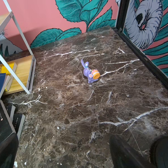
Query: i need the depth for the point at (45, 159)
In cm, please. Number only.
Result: 22.0
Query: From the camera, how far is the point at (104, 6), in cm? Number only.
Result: 53.0
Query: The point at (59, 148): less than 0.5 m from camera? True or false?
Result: True.
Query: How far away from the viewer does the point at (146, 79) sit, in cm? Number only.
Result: 35.2
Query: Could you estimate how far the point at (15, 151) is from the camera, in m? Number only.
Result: 0.077
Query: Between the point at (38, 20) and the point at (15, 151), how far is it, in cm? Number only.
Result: 57.9
